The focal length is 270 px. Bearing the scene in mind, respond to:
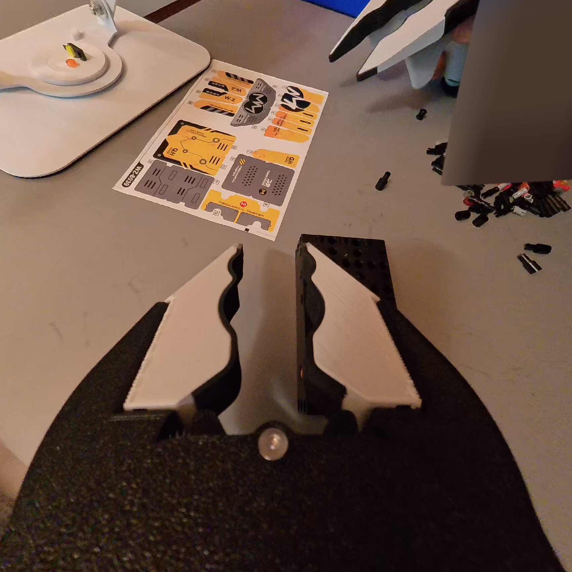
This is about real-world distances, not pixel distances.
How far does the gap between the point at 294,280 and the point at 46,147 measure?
0.718 ft

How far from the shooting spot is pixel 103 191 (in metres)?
0.192

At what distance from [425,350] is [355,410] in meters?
0.029

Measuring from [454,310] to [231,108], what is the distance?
25.8 centimetres

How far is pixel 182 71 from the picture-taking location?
25.2 centimetres

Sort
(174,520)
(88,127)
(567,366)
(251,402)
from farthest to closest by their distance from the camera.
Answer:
(88,127) > (567,366) > (251,402) > (174,520)

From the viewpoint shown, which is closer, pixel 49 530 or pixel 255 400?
pixel 49 530

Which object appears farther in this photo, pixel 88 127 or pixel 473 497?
pixel 88 127

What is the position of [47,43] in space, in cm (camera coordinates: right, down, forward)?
(-23.2, -23.5, 23.8)

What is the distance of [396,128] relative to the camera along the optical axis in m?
0.263

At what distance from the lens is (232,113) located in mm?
243

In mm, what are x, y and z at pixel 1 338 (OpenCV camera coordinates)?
(-162, 30, 146)

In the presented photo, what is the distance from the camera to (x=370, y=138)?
0.832 ft

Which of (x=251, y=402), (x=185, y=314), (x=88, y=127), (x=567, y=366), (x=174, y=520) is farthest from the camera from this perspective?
(x=88, y=127)

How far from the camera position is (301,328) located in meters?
0.162

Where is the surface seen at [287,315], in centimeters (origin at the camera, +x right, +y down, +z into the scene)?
(0.1, 1.9, 17.6)

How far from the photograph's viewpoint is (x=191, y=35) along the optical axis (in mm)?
283

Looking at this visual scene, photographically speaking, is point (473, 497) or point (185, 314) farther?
point (185, 314)

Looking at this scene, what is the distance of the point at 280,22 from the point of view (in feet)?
1.036

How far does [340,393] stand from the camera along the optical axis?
0.226 ft

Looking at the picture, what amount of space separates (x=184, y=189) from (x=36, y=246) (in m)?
0.105

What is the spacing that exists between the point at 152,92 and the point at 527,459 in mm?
388

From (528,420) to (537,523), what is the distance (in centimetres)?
16.3
